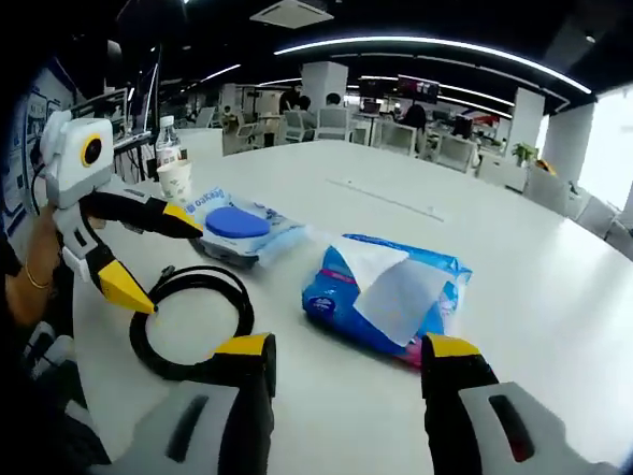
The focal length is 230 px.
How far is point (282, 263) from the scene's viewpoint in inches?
10.44

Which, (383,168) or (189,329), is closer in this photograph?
(189,329)

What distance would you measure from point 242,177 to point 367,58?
5.14 meters

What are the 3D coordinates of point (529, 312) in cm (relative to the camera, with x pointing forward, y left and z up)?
(18.3, -26.8, -9.9)

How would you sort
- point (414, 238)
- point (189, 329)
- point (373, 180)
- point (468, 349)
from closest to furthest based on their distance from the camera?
point (468, 349) → point (189, 329) → point (414, 238) → point (373, 180)

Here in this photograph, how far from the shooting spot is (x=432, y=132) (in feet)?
7.83

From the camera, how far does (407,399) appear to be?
0.13 metres

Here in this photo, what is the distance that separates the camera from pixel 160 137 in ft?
1.15

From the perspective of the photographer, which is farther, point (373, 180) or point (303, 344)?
point (373, 180)

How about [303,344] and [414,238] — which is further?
[414,238]

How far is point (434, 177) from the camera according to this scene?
26.33 inches

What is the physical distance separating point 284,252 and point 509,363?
11.43 inches

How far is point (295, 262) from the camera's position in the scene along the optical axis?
269 millimetres

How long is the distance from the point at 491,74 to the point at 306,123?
417.4 centimetres

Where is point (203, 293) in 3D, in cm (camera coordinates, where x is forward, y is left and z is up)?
(21.5, 12.0, -5.9)

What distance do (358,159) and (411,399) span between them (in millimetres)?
768

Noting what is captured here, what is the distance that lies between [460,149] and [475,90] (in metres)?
2.74

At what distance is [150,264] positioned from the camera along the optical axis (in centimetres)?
24.3

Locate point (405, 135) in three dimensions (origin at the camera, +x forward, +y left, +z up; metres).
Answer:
(2.428, -1.062, 1.249)

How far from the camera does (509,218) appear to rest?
43.7cm

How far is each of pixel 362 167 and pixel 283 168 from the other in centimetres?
24.6

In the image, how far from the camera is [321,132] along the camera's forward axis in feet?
9.97

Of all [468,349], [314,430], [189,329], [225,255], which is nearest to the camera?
[468,349]
